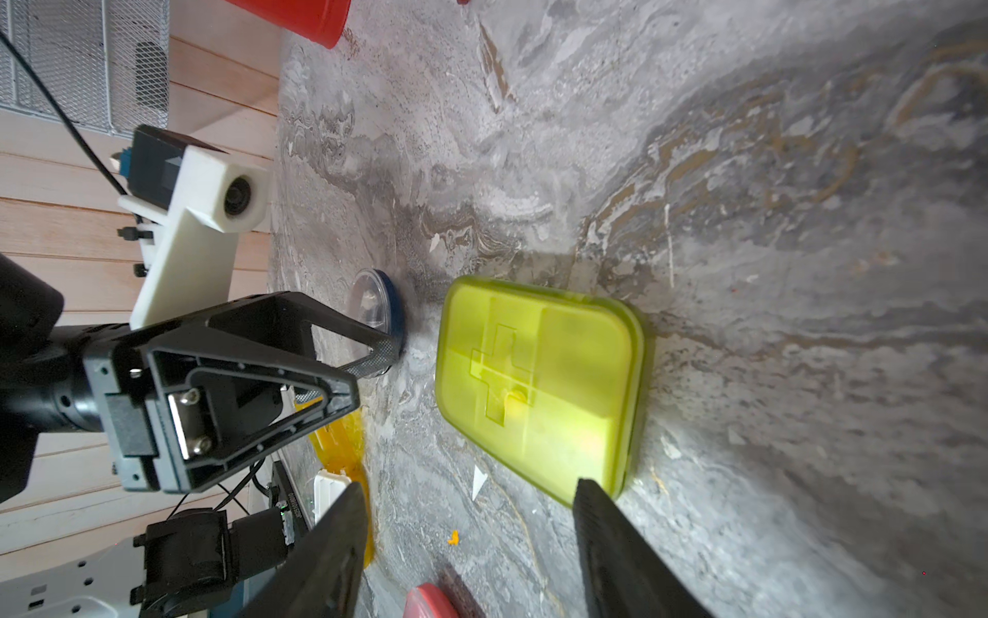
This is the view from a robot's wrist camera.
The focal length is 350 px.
**Question:** Given the gripper's current pointing direction, how far ahead of the fingertips is the lime-green pillbox @ <539, 379>?
**Answer:** About 0.042 meters

**Question:** how do i move the hand so it points straight at the lime-green pillbox @ <539, 379>, left/right and up/down
**Answer:** Right by 0.023 meters, up by 0.007 meters

**Question:** L/R offset to the dark round pillbox @ <374, 305> from the tips?
**Answer:** Left by 0.075 meters

